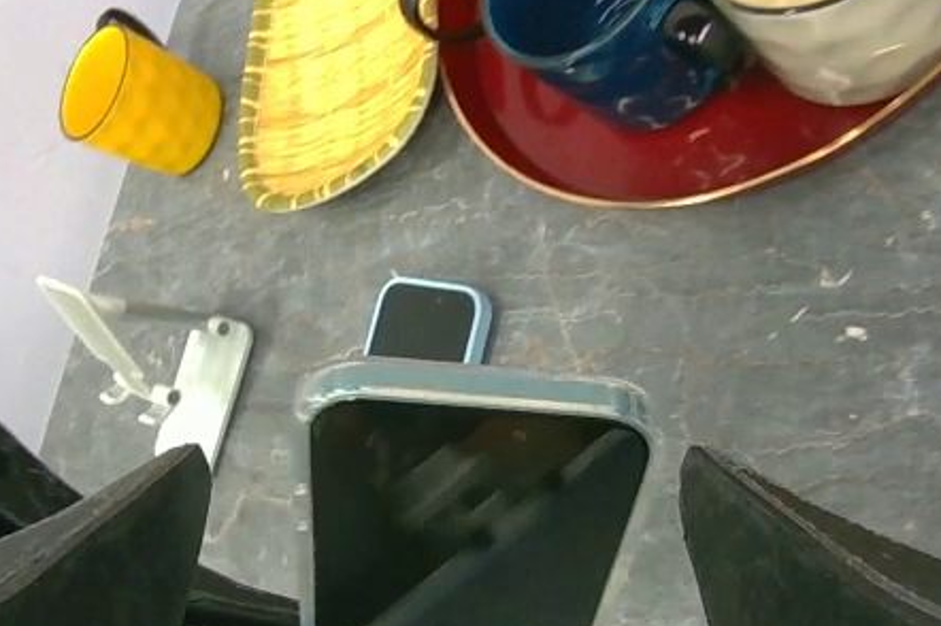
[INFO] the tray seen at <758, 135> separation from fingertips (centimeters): 27
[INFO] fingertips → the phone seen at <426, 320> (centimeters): 30
